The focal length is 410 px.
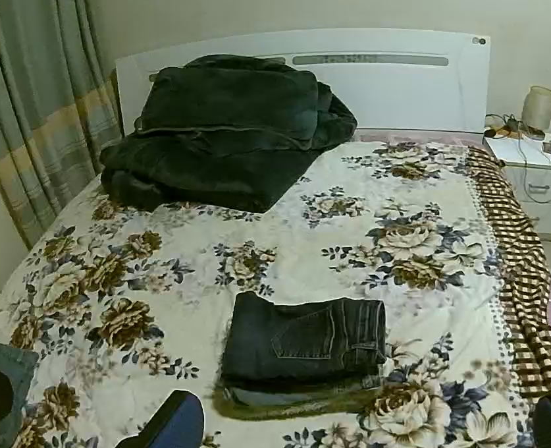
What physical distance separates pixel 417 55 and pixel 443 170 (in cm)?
61.4

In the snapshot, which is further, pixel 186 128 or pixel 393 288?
pixel 186 128

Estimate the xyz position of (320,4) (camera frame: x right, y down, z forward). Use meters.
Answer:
(0.150, -1.012, 1.667)

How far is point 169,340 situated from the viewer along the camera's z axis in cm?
95.3

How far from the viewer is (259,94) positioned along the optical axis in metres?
1.571

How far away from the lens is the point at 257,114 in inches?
60.08

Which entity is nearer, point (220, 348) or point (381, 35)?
point (220, 348)

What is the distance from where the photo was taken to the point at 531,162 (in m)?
1.528

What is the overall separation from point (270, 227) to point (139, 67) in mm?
1268

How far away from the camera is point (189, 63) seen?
1.780m

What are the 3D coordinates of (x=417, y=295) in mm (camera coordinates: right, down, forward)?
(352, 177, 956)

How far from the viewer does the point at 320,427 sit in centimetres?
71.8

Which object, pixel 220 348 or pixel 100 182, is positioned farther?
pixel 100 182

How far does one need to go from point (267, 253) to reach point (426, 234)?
18.80 inches

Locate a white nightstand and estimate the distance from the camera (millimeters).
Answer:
(542, 168), 1514 millimeters

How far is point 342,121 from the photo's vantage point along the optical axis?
171.8 centimetres

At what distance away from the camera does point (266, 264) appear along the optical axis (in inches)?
44.70

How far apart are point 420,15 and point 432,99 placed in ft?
1.357
